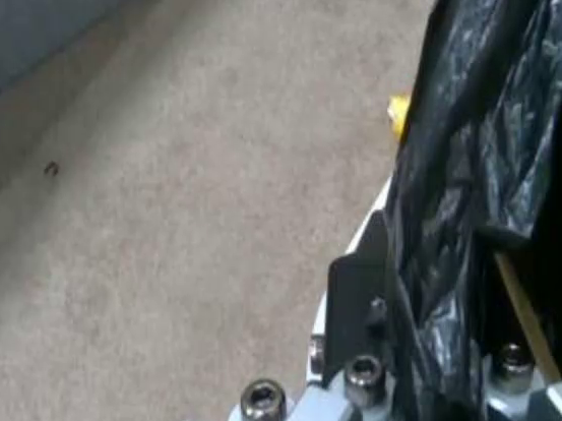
How far back from the lens is point column 6, row 351? Give it in inches. Reply in plain English.
Looks like 19.9 inches.
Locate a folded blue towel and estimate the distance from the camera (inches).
I can't tell, because I don't see any folded blue towel.
Estimate the distance between the camera and point column 348, row 97. Give it in inches. Reply in plain English.
21.6 inches.
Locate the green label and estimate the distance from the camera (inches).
The camera can't see the green label from here.
